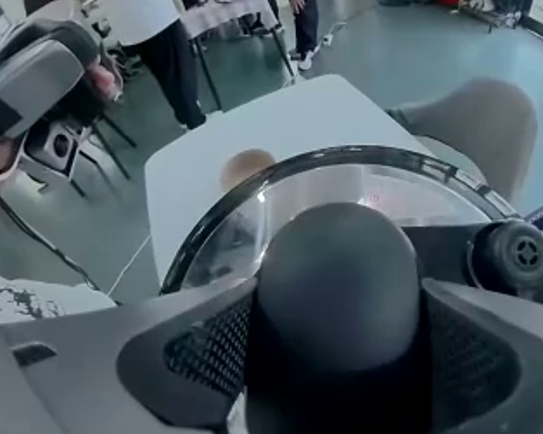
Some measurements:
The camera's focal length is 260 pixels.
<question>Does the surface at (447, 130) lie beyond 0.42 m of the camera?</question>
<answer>Yes</answer>
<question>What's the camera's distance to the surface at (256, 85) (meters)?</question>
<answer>2.32 m</answer>
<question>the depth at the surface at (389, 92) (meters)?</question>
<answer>1.88 m</answer>
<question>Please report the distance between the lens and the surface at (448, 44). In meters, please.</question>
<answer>1.97 m</answer>
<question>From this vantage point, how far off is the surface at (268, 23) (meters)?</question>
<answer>1.77 m</answer>
